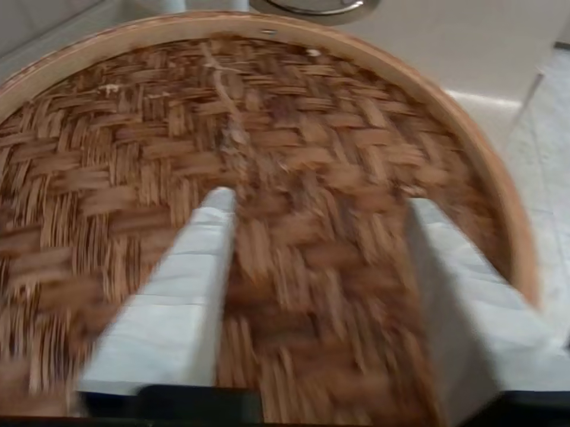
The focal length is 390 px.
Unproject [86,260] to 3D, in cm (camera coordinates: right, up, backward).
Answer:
(-8.0, -1.9, -15.5)

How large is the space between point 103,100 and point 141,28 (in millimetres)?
62

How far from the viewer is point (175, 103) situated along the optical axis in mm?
210

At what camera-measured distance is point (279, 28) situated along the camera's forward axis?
25.1cm

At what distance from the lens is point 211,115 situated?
0.672 feet

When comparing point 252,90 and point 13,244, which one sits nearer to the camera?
point 13,244

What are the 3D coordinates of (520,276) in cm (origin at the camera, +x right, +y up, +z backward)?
(9.1, -2.5, -14.7)

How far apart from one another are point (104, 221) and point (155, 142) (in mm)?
50

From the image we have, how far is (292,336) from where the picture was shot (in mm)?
141

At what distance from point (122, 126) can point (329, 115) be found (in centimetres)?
10.9

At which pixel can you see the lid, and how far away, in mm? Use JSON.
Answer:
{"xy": [240, 178], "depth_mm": 180}

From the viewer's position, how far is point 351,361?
0.137 metres

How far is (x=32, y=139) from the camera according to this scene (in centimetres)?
19.5

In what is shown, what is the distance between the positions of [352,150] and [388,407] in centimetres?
11.8

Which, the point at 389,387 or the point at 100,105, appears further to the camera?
the point at 100,105

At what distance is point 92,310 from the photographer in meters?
0.145

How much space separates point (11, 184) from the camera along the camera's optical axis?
7.01 inches
